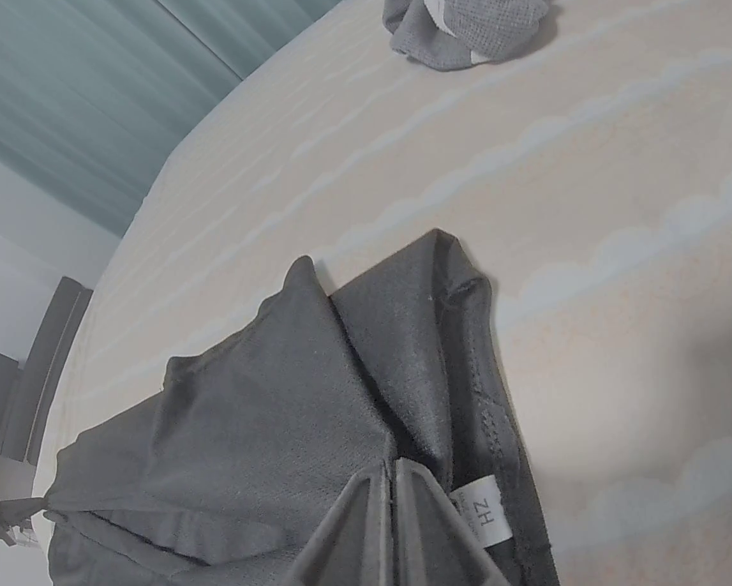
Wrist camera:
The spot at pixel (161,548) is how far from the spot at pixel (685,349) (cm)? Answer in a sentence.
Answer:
distance from the spot at pixel (685,349) to the spot at pixel (161,548) is roughly 28.5 centimetres
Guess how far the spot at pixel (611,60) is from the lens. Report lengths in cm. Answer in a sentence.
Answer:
The spot at pixel (611,60) appears at a camera distance of 13.5 centimetres.
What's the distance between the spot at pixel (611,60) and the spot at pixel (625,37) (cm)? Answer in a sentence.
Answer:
As the crow flies, the spot at pixel (611,60) to the spot at pixel (625,37) is 2.9 centimetres.
